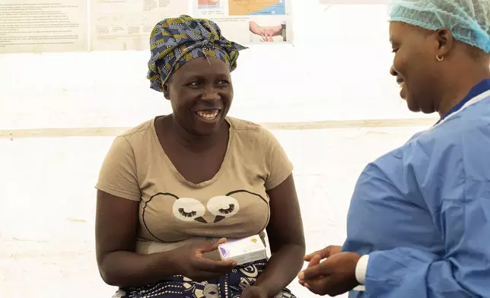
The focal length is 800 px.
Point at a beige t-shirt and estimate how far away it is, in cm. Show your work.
Position in the image: (189, 199)
Edge pixels: (97, 188), (291, 173)
Size in the image = sqrt((291 - 97)^2 + (188 - 173)^2) = 195 px
Real size ≈ 49.4 cm
Depth = focal length * real size / size in the image = 800 * 49.4 / 195 = 202.7 cm
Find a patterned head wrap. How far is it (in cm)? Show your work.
Position in the image: (186, 46)
Edge pixels: (151, 55), (245, 46)
Size in the image = sqrt((245 - 151)^2 + (55 - 46)^2) = 94 px
Real size ≈ 24.1 cm
Depth = focal length * real size / size in the image = 800 * 24.1 / 94 = 205.1 cm
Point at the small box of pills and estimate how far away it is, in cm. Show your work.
Position in the image: (243, 250)
Edge pixels: (219, 252), (265, 248)
Size in the image = sqrt((265 - 219)^2 + (252 - 248)^2) = 46 px
Real size ≈ 10.8 cm
Depth = focal length * real size / size in the image = 800 * 10.8 / 46 = 187.8 cm
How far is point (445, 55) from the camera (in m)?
1.602
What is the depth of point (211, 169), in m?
2.070
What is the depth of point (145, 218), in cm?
201.8
